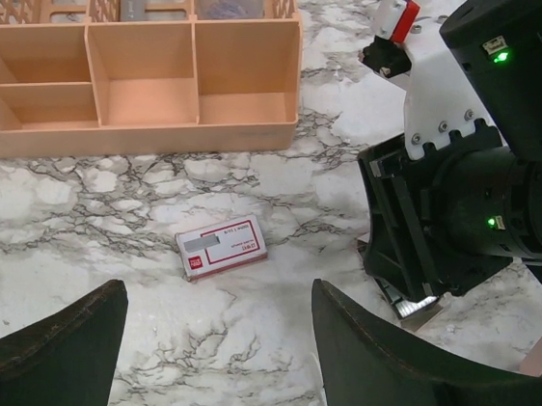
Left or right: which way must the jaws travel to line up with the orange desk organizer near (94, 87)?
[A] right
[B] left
B

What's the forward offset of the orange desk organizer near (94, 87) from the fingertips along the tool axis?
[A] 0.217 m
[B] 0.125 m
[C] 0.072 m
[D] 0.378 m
A

